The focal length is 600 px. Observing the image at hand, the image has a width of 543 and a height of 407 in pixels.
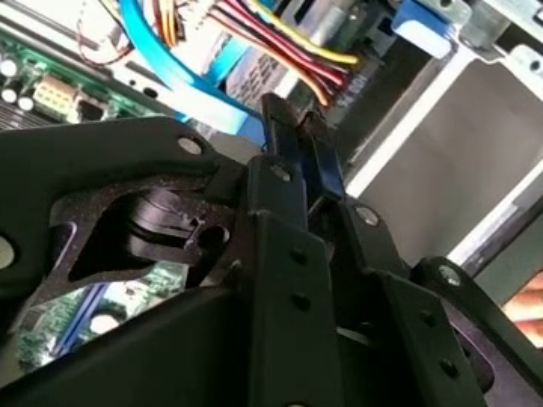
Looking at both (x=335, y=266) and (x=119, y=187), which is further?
(x=335, y=266)

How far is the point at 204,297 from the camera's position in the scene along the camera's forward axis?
89 mm

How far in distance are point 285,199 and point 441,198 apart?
0.529 ft

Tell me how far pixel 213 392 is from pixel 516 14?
13.2cm

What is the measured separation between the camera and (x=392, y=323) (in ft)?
0.309

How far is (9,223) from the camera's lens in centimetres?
7.4

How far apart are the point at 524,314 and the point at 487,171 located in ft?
0.783

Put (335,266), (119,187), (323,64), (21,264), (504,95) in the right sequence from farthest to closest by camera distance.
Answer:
(504,95) → (323,64) → (335,266) → (119,187) → (21,264)

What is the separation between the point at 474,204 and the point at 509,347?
135 mm

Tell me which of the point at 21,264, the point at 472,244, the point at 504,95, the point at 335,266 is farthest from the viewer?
the point at 504,95

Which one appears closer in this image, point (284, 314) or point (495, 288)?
point (284, 314)

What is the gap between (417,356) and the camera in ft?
0.285

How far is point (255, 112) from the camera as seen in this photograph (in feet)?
0.528

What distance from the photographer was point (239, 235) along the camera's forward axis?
104mm

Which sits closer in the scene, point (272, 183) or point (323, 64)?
point (272, 183)

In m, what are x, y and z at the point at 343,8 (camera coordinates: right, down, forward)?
(0.021, -0.058, 0.175)

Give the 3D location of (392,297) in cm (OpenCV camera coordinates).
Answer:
(2.0, 1.5, 9.8)

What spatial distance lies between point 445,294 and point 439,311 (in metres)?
0.017

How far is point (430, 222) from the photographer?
0.853 feet

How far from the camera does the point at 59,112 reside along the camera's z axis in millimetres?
314

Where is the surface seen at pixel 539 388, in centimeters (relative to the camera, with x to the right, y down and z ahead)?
(4.4, 3.1, 10.2)

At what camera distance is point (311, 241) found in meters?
0.100

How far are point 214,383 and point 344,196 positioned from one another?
0.073m
